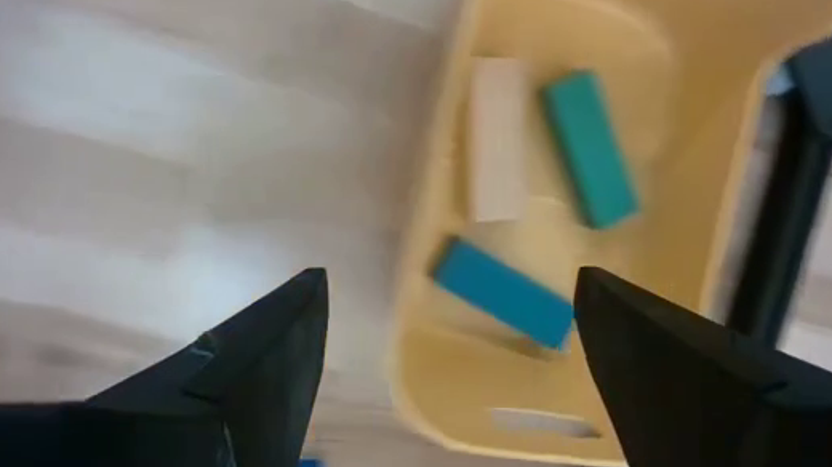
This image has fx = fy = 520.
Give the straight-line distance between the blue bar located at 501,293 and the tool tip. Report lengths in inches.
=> Estimated at 5.3 in.
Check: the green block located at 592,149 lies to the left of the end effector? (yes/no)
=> No
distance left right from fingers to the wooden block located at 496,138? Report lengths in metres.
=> 0.025 m to the right or so.
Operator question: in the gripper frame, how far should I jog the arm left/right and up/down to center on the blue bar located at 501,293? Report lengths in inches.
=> Go 1.1 in to the right and 2.5 in down.
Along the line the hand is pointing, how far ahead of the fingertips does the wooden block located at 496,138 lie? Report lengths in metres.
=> Around 0.134 m forward.
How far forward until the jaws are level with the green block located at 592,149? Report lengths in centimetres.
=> I'd say 14.0 cm.
